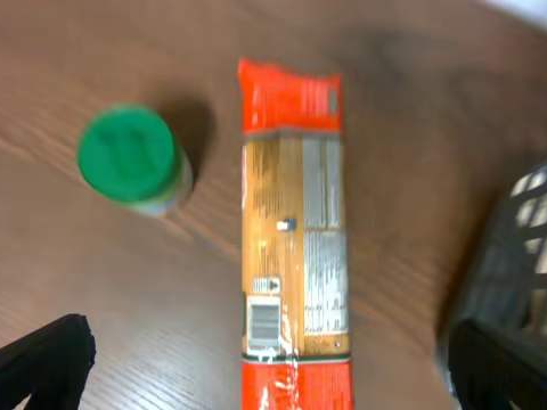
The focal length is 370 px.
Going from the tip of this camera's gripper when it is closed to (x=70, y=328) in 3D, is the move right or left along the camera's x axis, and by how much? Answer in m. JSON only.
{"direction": "left", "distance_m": 0.046}

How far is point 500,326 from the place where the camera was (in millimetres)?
238

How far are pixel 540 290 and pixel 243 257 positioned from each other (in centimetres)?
20.3

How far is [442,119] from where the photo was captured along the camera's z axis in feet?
1.163

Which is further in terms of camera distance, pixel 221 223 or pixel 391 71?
pixel 391 71

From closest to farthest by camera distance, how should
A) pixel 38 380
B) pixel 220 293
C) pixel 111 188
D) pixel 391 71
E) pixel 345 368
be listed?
pixel 38 380 → pixel 111 188 → pixel 345 368 → pixel 220 293 → pixel 391 71

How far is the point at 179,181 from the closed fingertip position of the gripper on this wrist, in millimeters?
201

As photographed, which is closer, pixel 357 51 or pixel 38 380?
pixel 38 380

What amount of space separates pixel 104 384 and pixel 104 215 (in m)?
0.140

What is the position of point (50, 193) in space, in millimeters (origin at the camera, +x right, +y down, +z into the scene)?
(-197, -11, 323)

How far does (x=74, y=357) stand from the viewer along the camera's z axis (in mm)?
88

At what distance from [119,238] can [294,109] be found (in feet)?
0.617

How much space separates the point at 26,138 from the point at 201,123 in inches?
6.22

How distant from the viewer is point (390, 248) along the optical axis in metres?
0.331

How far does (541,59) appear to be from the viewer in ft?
1.214

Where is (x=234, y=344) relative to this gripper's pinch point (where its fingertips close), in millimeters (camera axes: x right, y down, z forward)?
(-31, 83, 215)

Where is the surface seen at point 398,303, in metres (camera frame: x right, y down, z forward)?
(0.109, 0.086, 0.323)

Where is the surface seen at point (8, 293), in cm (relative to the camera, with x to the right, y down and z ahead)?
(-22.4, 7.5, 30.7)

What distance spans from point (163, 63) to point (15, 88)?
0.454 ft

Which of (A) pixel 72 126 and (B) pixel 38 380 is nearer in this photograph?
(B) pixel 38 380

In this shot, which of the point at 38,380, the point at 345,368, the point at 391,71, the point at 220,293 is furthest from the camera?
the point at 391,71

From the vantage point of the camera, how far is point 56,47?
34.7 cm

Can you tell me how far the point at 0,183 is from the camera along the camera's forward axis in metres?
0.322

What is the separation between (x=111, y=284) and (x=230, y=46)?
24.6cm

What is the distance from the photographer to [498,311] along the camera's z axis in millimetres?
247

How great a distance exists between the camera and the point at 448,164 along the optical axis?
13.66 inches

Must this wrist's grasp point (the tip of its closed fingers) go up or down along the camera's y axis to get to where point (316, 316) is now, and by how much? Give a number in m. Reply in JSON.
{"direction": "down", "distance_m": 0.053}
